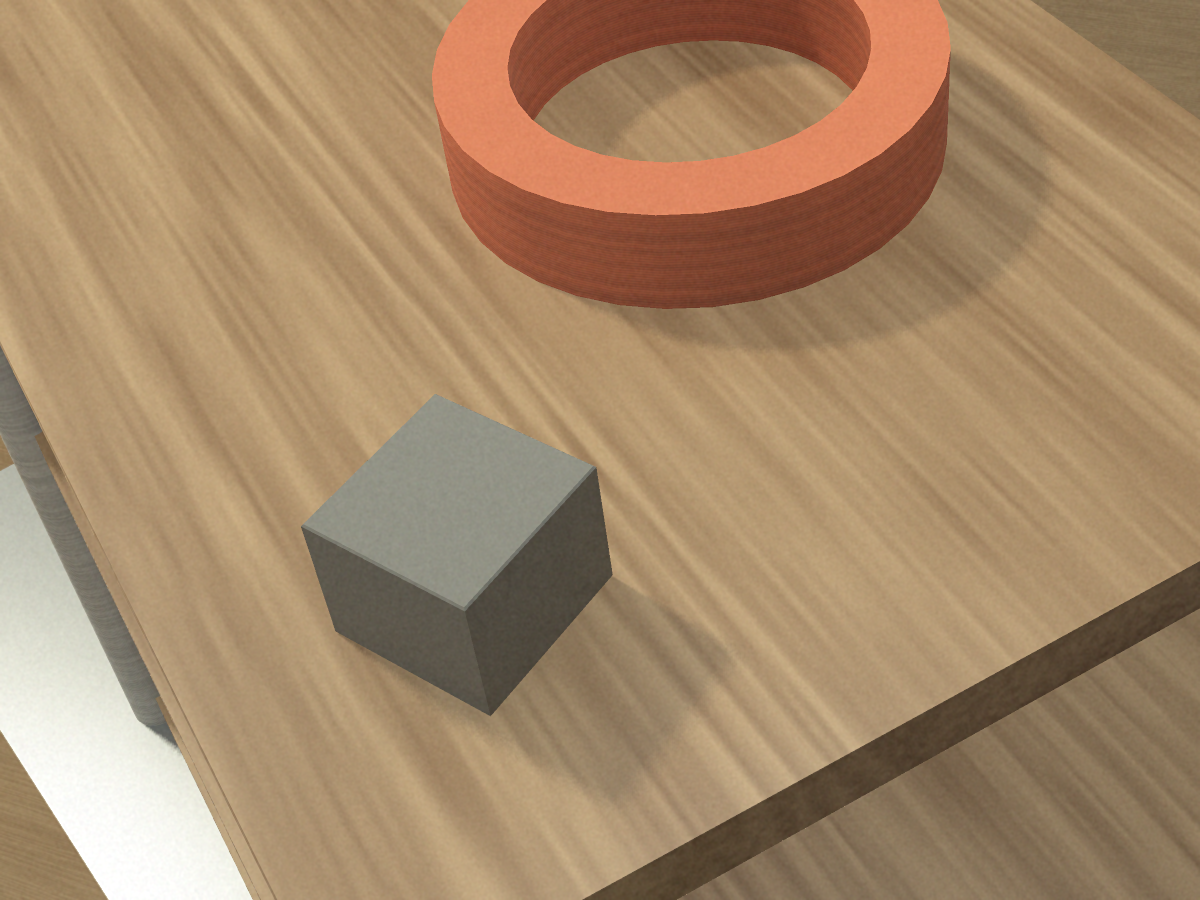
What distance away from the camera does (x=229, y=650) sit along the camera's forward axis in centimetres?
32.4

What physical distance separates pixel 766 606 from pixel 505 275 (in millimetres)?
103

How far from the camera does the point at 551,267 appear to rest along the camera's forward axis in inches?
14.81

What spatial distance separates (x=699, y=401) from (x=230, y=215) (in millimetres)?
120

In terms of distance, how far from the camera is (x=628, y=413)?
354 millimetres

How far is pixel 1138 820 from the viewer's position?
43.3 cm

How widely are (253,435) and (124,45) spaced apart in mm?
146

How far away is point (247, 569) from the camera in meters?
0.336

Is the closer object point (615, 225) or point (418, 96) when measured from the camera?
point (615, 225)

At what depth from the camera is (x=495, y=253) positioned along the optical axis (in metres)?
0.389

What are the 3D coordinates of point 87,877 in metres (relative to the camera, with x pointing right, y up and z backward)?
(-0.465, -0.388, -1.702)

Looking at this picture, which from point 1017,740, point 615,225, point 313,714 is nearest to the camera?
point 313,714

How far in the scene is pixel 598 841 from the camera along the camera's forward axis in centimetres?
29.0

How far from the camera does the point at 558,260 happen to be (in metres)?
0.373

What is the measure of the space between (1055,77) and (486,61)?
12.5 centimetres

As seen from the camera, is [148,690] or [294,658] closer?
[294,658]

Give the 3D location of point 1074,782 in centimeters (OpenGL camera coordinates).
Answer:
(11.2, -7.8, -44.1)
